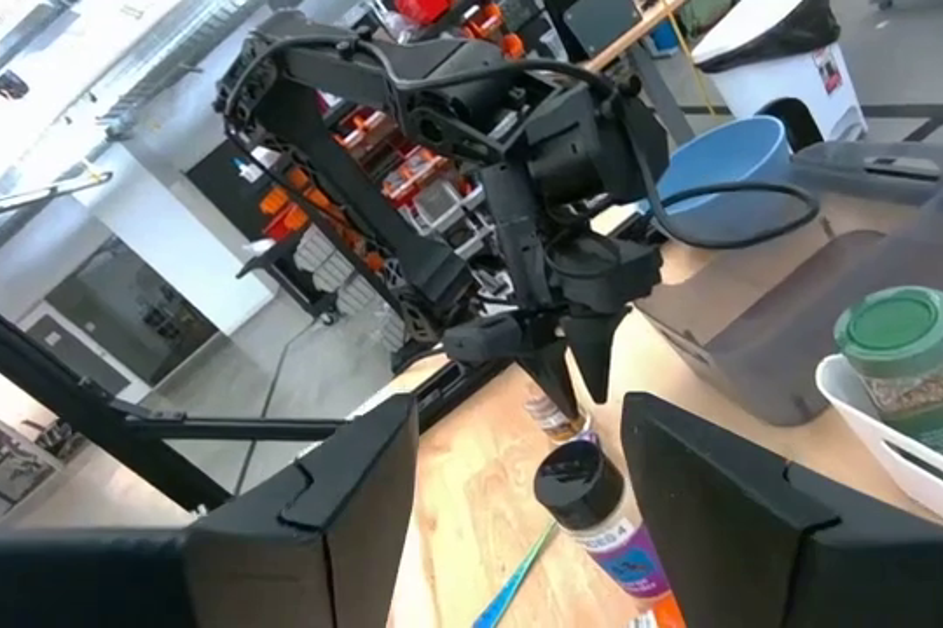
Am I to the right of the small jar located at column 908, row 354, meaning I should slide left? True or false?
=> false
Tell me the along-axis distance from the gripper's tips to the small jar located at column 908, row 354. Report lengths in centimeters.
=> 11.1
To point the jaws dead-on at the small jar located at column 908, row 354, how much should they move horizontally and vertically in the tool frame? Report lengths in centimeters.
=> right: 17.0, down: 3.8
